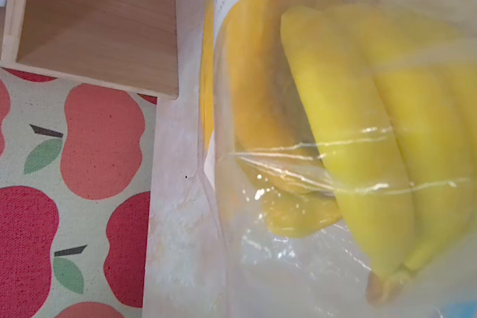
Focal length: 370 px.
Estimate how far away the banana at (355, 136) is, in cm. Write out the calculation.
Actual span ≈ 2.9 cm
Edges: (319, 149), (390, 124)
Apparent span = √((390 - 319)² + (149 - 124)²) = 75 px
Depth = focal length × actual span / apparent span = 370 × 2.9 / 75 = 14.3 cm
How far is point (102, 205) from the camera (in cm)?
62.7
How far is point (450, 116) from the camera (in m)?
0.15
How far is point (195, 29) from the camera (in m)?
0.52
